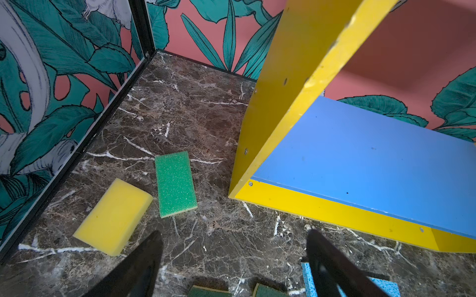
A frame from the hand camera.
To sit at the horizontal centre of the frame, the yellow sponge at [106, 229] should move right.
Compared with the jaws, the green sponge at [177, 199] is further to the left in the image.
